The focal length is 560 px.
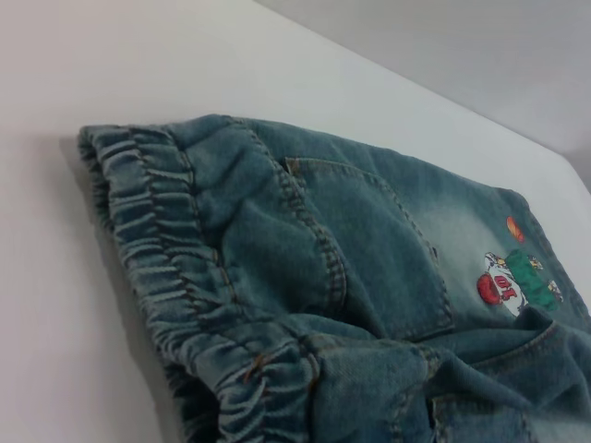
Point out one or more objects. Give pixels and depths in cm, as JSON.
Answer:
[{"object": "puckered waist", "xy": [174, 277], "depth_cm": 23.7}]

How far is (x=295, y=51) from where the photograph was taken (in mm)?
448

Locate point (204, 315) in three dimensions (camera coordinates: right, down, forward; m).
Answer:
(-0.036, 0.038, 0.237)

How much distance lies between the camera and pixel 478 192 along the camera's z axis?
0.545m

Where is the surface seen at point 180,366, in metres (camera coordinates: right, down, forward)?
(-0.044, 0.058, 0.229)

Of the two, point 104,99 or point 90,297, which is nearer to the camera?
point 90,297

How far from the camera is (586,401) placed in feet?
1.201

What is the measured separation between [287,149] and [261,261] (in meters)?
0.104

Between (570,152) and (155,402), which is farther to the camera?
(570,152)

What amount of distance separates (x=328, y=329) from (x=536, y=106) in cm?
57.0

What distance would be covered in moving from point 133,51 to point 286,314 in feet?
0.564

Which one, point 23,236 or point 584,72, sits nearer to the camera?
point 23,236

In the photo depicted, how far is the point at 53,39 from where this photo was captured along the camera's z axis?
284 mm

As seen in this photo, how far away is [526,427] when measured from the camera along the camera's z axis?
1.193 feet

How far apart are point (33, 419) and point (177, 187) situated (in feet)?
0.373

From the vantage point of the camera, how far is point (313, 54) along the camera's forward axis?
466 millimetres

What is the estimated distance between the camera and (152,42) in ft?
1.095

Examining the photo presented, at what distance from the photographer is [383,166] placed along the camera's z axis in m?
0.438
